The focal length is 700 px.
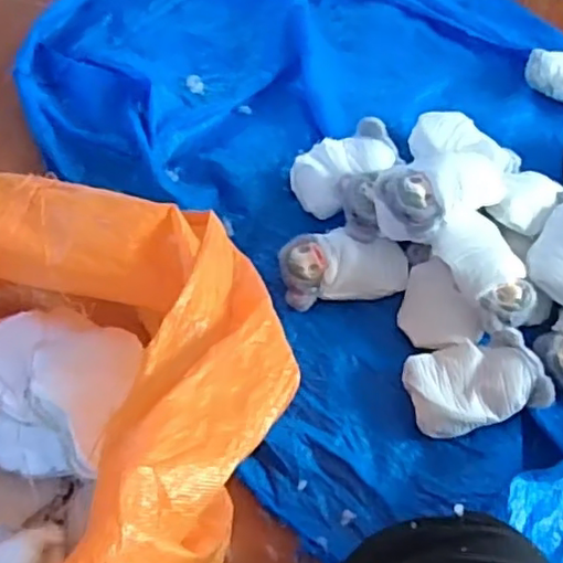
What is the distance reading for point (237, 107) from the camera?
121.3cm

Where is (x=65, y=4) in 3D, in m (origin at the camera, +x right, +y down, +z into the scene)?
(-0.403, -0.519, 1.346)

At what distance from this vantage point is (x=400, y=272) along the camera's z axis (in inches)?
39.82

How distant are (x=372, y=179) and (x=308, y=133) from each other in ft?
0.640

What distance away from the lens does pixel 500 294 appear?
0.900m

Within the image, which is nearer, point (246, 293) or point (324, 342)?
point (246, 293)

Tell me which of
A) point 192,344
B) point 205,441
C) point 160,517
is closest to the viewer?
point 160,517

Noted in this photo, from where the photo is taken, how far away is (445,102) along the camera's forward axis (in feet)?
4.060

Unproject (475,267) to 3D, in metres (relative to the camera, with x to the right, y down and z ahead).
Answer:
(0.260, -0.019, 0.921)

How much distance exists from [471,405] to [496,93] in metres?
0.626

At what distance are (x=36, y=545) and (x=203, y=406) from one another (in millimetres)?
193

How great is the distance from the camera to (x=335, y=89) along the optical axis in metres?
1.254

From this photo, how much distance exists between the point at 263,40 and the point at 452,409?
0.807 metres

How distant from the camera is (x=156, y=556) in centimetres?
51.1

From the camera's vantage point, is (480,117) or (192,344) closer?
(192,344)

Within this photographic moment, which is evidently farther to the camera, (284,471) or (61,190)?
(284,471)

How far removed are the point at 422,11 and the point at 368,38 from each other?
4.94 inches

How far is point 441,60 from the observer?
1299 mm

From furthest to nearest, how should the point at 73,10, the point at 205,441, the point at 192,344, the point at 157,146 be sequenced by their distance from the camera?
the point at 73,10, the point at 157,146, the point at 192,344, the point at 205,441

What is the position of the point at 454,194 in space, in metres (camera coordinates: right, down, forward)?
(0.236, -0.118, 0.939)

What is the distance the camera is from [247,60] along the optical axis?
1294mm

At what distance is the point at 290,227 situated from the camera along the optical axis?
3.665ft

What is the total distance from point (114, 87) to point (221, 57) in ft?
0.650
